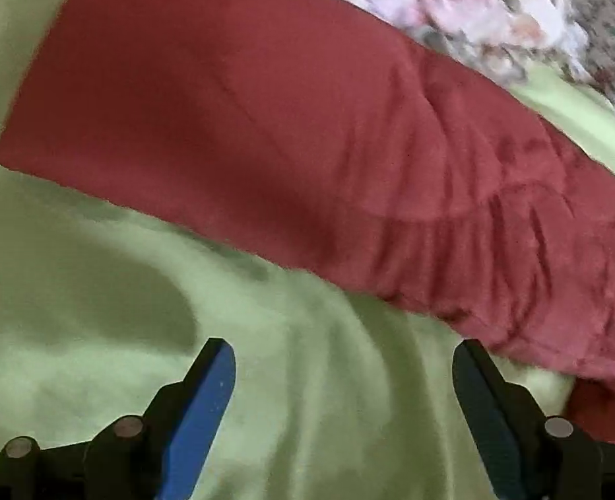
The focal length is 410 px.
<question>Need the farther of point (61, 416) and point (464, 283) from the camera.</question>
<answer>point (464, 283)</answer>
<question>Need the farther of point (212, 402) and point (462, 135) from the camera.</question>
<answer>point (462, 135)</answer>
<question>Work out how far point (404, 164) is from the camera's viewpoint. Use centimeters.</question>
<answer>about 14.9 cm</answer>
<question>What's the distance from my viewpoint to point (371, 209) in centimeters?</question>
<answer>about 14.2 cm</answer>
<question>How far does point (371, 209) sit from point (212, 402) in centimeters?</question>
<answer>about 8.4 cm</answer>
<question>What's the distance to point (302, 339) from the camera position in centimeters?</question>
<answer>about 14.2 cm</answer>
